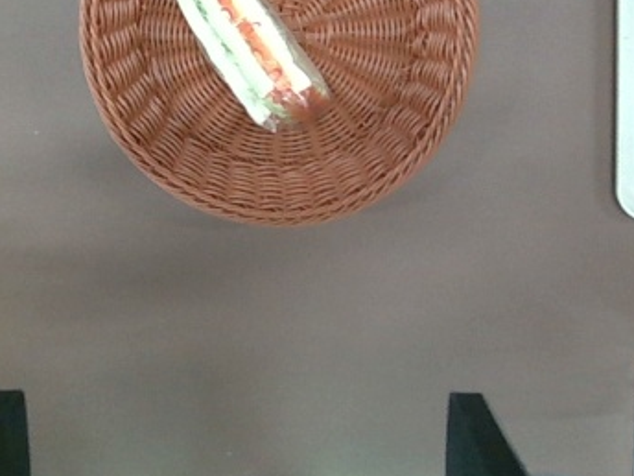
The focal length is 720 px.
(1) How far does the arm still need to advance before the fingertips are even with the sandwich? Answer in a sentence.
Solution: Along the tool axis, the sandwich sits beyond the tool tip by 0.340 m.
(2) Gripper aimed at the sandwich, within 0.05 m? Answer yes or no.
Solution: No.
